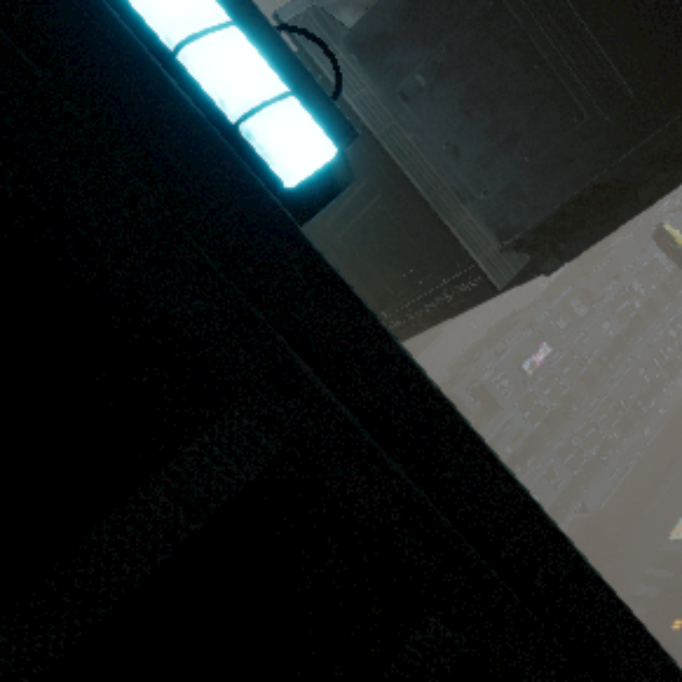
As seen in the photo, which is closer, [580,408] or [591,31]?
[591,31]

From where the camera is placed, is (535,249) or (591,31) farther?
(535,249)

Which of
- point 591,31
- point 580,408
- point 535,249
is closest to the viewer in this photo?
point 591,31

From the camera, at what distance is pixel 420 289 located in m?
15.6

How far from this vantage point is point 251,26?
2.77 metres

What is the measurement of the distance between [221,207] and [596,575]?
6.31 ft

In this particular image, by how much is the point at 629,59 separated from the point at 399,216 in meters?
5.15

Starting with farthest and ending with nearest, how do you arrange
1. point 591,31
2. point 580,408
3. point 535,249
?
point 580,408, point 535,249, point 591,31

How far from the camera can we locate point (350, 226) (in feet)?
52.8

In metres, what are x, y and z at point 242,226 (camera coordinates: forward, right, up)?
(2.62, -0.29, 0.37)

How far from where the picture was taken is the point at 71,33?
8.46 ft

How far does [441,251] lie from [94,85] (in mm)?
11825

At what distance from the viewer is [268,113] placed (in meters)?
2.66

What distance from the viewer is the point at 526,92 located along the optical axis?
11.5 metres

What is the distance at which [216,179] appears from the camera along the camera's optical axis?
2622mm

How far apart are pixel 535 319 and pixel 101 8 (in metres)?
72.9

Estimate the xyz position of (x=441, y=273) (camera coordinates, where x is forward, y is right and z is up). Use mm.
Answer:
(14549, 2046, 1293)

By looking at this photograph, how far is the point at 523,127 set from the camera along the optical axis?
11.8 m

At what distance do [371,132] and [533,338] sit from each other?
194ft

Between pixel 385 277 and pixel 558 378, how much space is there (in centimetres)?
5451

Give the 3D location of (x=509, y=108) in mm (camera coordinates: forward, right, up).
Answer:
(11774, 2731, 3643)

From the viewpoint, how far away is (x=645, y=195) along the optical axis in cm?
1152
